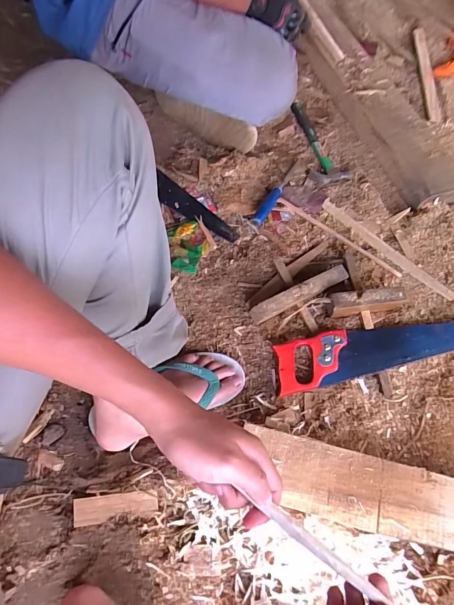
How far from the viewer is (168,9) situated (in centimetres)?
62.4

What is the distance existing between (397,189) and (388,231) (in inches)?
4.93

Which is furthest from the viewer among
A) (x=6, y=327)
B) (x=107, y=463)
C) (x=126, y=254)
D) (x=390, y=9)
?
(x=390, y=9)

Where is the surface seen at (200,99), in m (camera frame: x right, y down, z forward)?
(-0.053, -0.406, 0.706)

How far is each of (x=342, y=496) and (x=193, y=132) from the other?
0.809 m

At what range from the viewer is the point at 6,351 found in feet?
0.909

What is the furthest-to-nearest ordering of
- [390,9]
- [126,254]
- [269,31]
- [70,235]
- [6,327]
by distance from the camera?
[390,9] → [269,31] → [126,254] → [70,235] → [6,327]

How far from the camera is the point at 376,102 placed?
2.661ft

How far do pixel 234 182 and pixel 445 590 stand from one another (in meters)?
0.773

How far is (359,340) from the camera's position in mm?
628

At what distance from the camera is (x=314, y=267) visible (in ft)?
2.266

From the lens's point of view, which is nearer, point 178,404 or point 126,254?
point 178,404

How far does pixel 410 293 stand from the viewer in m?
0.670

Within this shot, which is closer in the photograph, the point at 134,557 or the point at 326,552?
the point at 326,552

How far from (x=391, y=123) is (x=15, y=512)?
3.379 feet

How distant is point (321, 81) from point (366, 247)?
1.686ft

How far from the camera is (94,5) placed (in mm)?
680

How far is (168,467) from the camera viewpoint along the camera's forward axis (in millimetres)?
554

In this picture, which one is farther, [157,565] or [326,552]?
[157,565]

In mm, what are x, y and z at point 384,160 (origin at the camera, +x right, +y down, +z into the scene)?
(356, -321, 799)

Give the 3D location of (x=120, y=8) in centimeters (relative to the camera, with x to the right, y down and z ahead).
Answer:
(-19.5, -54.0, 64.8)

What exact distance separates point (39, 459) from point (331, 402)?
484 millimetres

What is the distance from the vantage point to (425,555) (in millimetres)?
508
